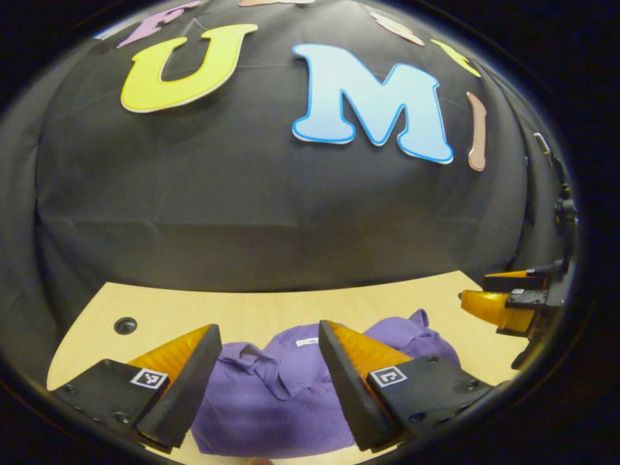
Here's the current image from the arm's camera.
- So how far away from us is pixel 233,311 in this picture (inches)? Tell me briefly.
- 15.3 in, roughly.
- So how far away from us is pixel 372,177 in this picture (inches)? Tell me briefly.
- 16.6 in, roughly.
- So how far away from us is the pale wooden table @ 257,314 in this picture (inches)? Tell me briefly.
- 15.6 in, roughly.
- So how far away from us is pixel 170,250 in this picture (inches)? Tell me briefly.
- 15.8 in, roughly.
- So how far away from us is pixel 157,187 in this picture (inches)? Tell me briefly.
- 13.6 in, roughly.
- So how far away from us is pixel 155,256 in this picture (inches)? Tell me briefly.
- 15.6 in, roughly.
